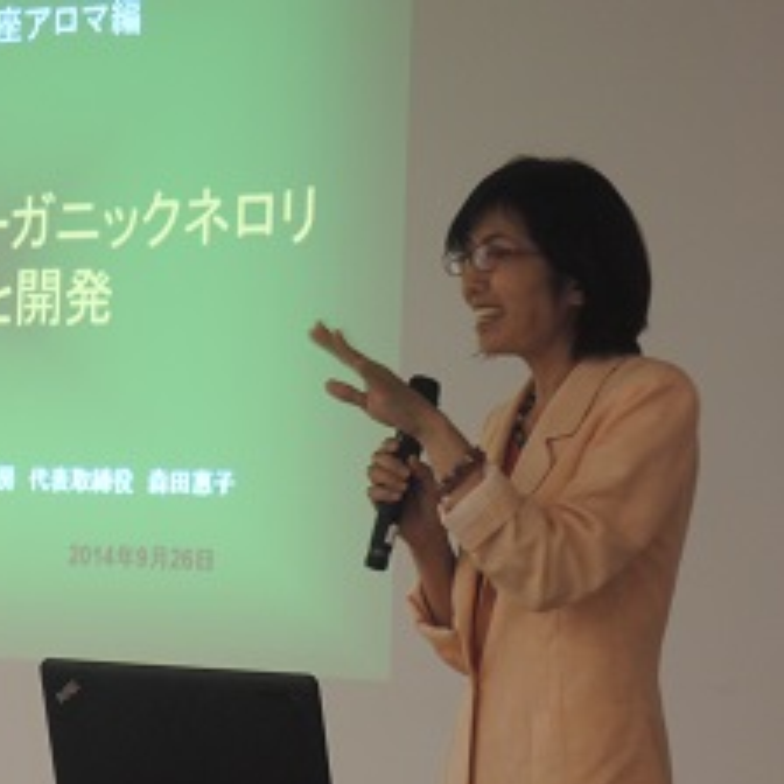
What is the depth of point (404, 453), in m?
4.151
